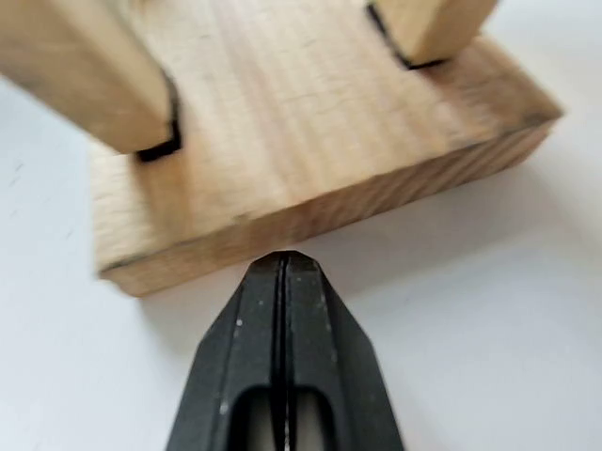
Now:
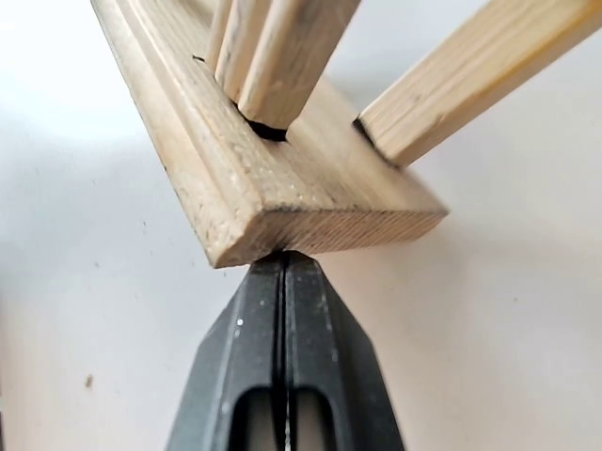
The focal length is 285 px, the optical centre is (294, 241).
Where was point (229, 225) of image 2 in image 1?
moved
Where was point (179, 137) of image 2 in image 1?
moved
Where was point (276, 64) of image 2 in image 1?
moved
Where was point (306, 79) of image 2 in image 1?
moved
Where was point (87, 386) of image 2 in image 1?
out of view
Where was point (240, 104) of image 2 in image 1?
moved
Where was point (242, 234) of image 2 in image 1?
moved
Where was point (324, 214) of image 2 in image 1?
moved
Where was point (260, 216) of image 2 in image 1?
moved
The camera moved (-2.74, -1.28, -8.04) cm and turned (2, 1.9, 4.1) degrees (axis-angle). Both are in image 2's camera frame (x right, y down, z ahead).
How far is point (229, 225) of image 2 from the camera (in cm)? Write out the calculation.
Match in image 1: it moved, so can't triangulate
Depth by eye: about 7.3 cm
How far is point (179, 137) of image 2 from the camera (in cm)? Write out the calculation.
Match in image 1: it moved, so can't triangulate
Depth by eye: about 8.8 cm
